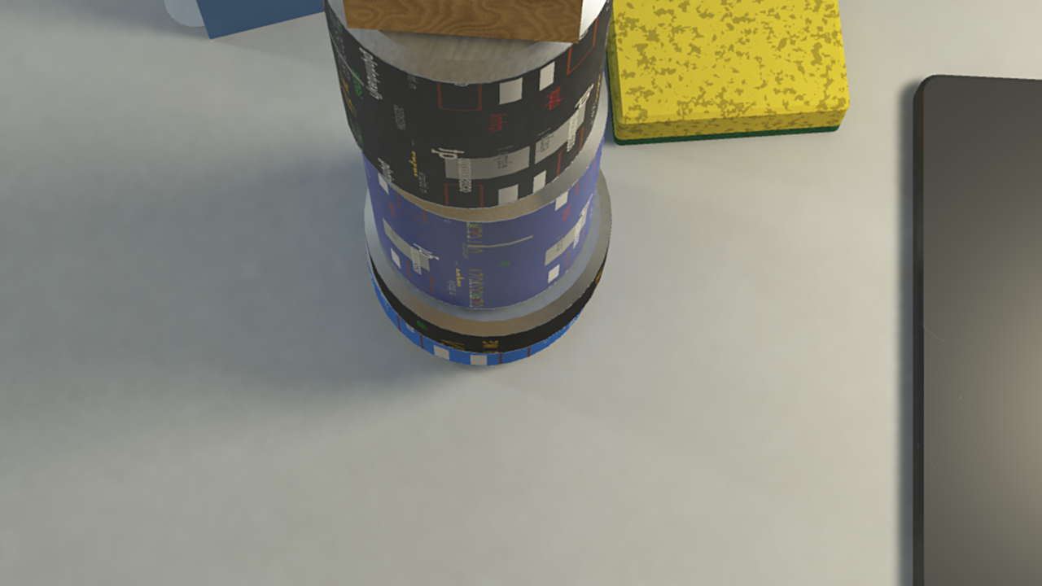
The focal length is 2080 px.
From the sponge located at [724, 69] to pixel [958, 553] it is 19.5 cm.
The z-distance from the camera to the sponge located at [724, 69] is 77.0 cm.
Out of pixel [500, 580] and pixel [536, 249], the one further from the camera is pixel [500, 580].
The photo places pixel [806, 281] at a depth of 77.8 cm.
